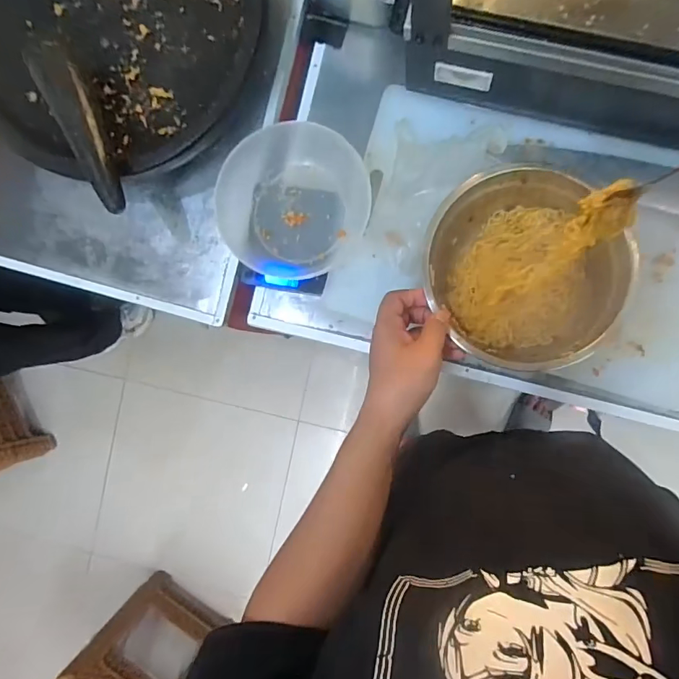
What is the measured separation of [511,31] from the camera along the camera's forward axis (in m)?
0.44

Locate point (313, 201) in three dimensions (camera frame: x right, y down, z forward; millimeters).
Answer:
(-31, -166, 570)

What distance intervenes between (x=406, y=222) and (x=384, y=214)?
28 mm

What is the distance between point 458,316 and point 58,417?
1526 mm

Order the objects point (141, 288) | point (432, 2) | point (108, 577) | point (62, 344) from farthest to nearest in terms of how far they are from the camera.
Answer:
point (108, 577) > point (62, 344) > point (141, 288) > point (432, 2)

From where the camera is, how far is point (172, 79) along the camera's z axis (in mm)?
573

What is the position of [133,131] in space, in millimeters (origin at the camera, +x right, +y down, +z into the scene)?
(-241, -244, 568)

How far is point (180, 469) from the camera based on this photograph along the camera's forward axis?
1.61 meters

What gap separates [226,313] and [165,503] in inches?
51.08

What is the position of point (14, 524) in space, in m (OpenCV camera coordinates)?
(-1.147, 0.659, 1.638)

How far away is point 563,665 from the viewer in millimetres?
187

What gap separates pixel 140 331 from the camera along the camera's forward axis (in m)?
1.50

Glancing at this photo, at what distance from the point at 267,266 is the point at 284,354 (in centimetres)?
90.5

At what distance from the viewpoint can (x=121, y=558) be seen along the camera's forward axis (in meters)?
1.64

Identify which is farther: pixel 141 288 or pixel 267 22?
pixel 141 288

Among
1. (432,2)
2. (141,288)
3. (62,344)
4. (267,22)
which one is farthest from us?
(62,344)

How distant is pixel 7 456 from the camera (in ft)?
4.86

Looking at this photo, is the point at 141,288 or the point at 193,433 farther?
the point at 193,433

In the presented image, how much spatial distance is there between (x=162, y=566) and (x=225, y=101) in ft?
5.48

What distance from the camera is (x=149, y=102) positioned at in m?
0.57

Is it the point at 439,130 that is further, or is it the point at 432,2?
the point at 439,130

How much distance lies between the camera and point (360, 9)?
58.5cm

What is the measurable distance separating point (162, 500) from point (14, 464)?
1.635ft
